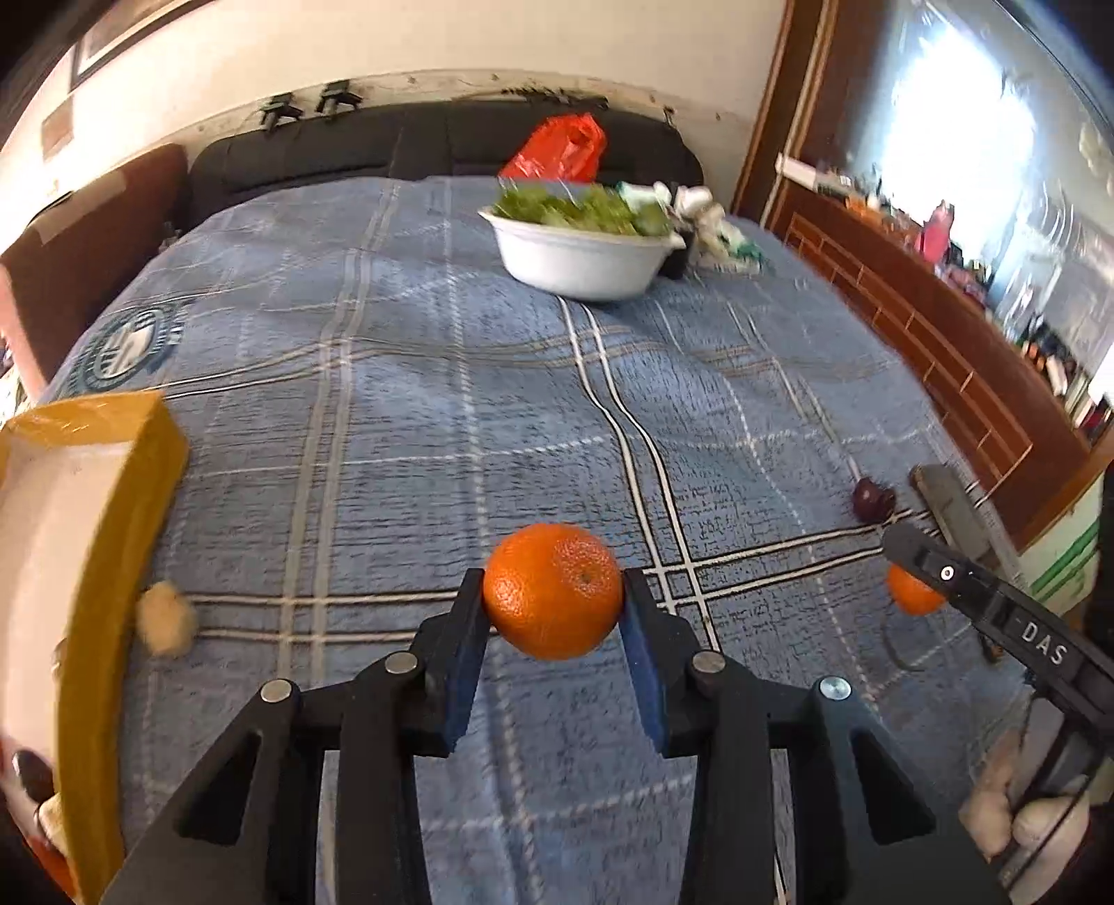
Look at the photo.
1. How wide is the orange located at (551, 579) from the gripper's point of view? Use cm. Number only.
3.6
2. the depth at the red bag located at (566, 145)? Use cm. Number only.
80.1
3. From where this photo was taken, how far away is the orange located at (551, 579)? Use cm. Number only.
10.0
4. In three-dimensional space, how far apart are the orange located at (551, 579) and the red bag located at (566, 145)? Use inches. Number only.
41.5
